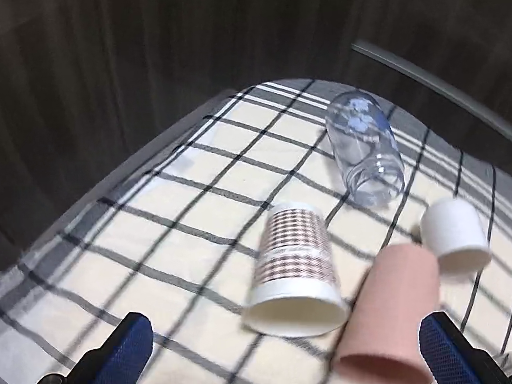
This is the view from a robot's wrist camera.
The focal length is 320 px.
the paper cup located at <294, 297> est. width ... 2.3 inches
